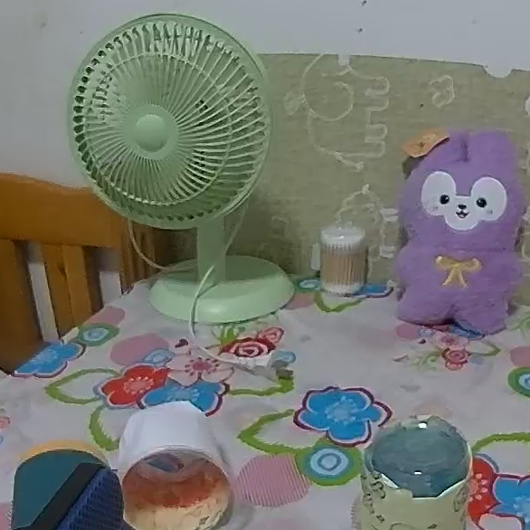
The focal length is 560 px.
1. Taking the top-left corner as the origin, which would have the maximum y pixel coordinate, the purple plush toy or the green desk fan?
(A) the purple plush toy (B) the green desk fan
A
2. If the purple plush toy slid into the green desk fan, which way would the green desk fan get knocked from the camera's view, left or right?
(A) left (B) right
A
3. Seen from the camera, does reaching the green desk fan from its left put the hand between the purple plush toy and the green desk fan?
(A) yes (B) no
B
